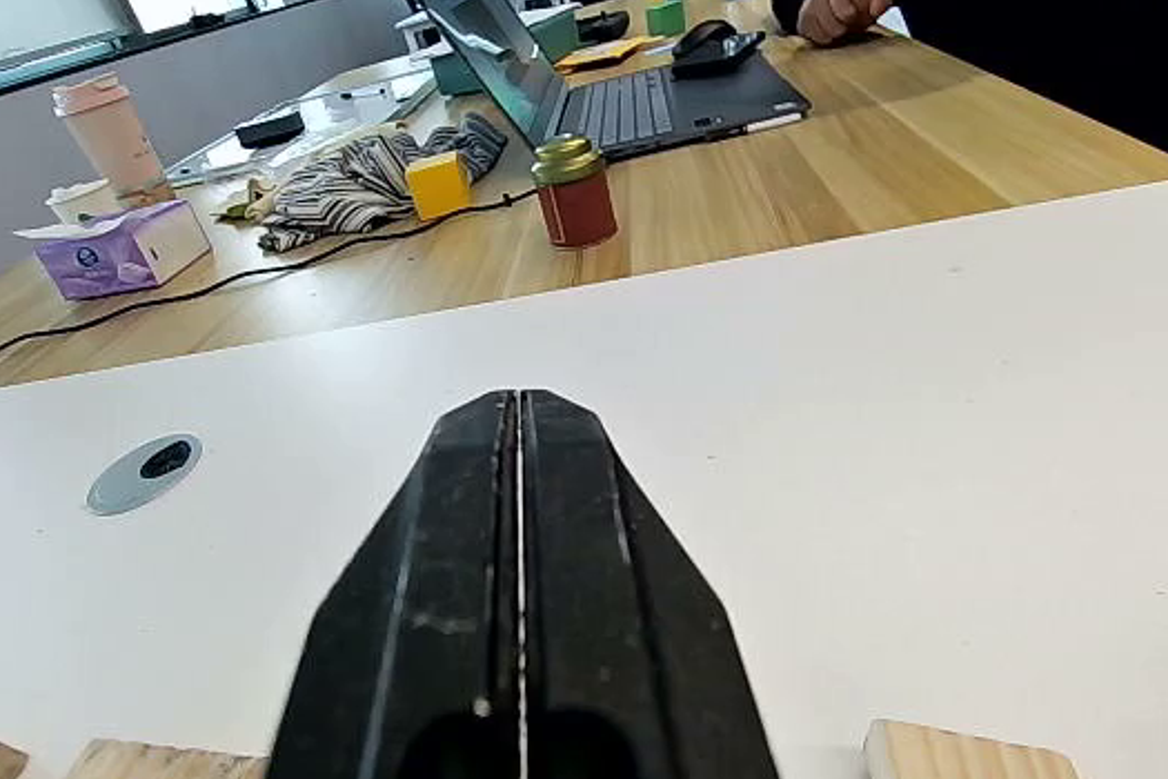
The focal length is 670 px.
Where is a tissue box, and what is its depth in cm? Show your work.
Location: (134, 250)
Opposite edges: (111, 216), (127, 290)
Size in the image = √((127 − 111)² + (290 − 216)²) = 76 px
Actual size ≈ 7.4 cm
Depth = focal length × actual size / size in the image = 670 × 7.4 / 76 = 65.2 cm
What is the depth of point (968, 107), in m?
0.529
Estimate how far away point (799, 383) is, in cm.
28.9
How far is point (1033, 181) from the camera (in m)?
0.405
